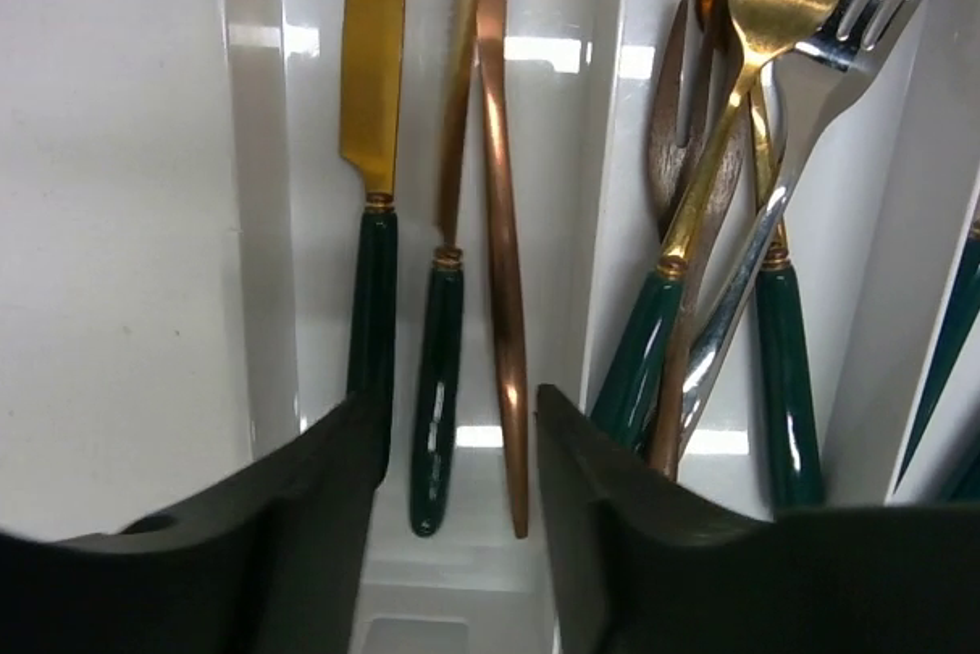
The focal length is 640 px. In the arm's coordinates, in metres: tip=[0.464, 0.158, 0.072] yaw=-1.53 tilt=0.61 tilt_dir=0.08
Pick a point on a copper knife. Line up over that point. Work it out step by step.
Copper knife: at (496, 249)
Spot straight below the gripper: (463, 360)
Offset right in the image ≈ 0.009 m
Offset up in the image ≈ 0.031 m
Image right, in the arm's axes = (cos(yaw), sin(yaw)) = (cos(-1.53), sin(-1.53)) = (0.041, -0.999)
Image up, in the arm's axes = (-sin(yaw), cos(yaw)) = (0.999, 0.041)
Move = offset right × image right + offset up × image up = 0.009 × (0.041, -0.999) + 0.031 × (0.999, 0.041) = (0.031, -0.008) m
New position = tip + move = (0.464, 0.158) + (0.031, -0.008) = (0.495, 0.150) m
Distance to move = √(0.031² + (-0.008)²) = 0.032 m
Lined up already (within 0.02 m)? 0.032 ≥ 0.02, so no
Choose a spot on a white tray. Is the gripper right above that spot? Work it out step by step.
White tray: at (259, 168)
Spot straight below the gripper: (463, 360)
Offset right in the image ≈ -0.054 m
Offset up in the image ≈ 0.052 m
Image right, in the arm's axes = (cos(yaw), sin(yaw)) = (cos(-1.53), sin(-1.53)) = (0.041, -0.999)
Image up, in the arm's axes = (-sin(yaw), cos(yaw)) = (0.999, 0.041)
Move = offset right × image right + offset up × image up = -0.054 × (0.041, -0.999) + 0.052 × (0.999, 0.041) = (0.050, 0.056) m
New position = tip + move = (0.464, 0.158) + (0.050, 0.056) = (0.514, 0.214) m
Distance to move = √(0.050² + 0.056²) = 0.075 m
Lined up (within 0.02 m)? 0.075 ≥ 0.02, so no
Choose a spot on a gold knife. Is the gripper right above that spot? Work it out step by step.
Gold knife: at (376, 71)
Spot straight below the gripper: (463, 360)
Offset right in the image ≈ -0.019 m
Offset up in the image ≈ 0.075 m
Image right, in the arm's axes = (cos(yaw), sin(yaw)) = (cos(-1.53), sin(-1.53)) = (0.041, -0.999)
Image up, in the arm's axes = (-sin(yaw), cos(yaw)) = (0.999, 0.041)
Move = offset right × image right + offset up × image up = -0.019 × (0.041, -0.999) + 0.075 × (0.999, 0.041) = (0.074, 0.022) m
New position = tip + move = (0.464, 0.158) + (0.074, 0.022) = (0.538, 0.180) m
Distance to move = √(0.074² + 0.022²) = 0.077 m
Lined up (within 0.02 m)? 0.077 ≥ 0.02, so no
